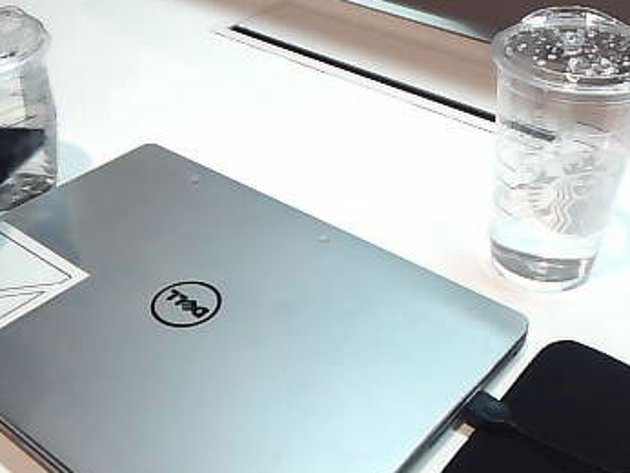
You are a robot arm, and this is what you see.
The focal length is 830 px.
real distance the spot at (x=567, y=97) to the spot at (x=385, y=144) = 247 mm
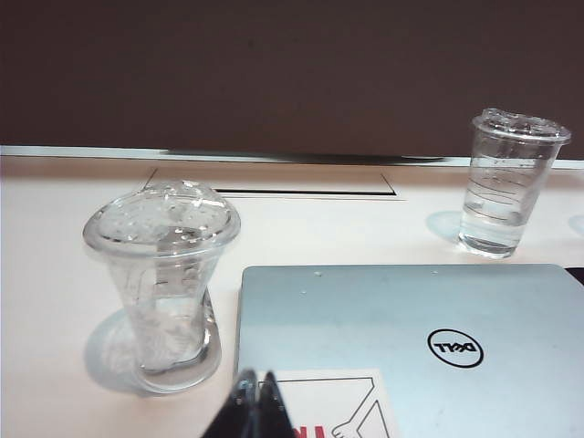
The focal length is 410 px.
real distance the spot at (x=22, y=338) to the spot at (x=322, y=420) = 246 mm
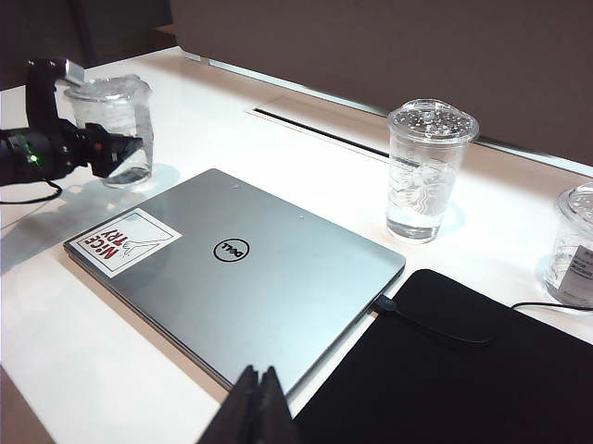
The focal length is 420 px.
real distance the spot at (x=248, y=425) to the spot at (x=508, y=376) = 347 mm
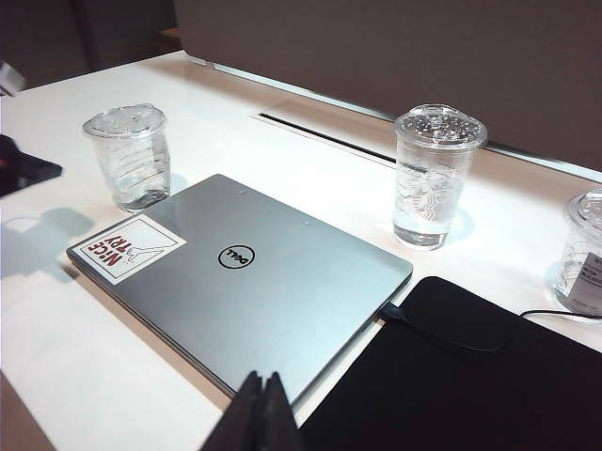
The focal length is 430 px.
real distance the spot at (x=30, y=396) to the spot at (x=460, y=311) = 396 mm
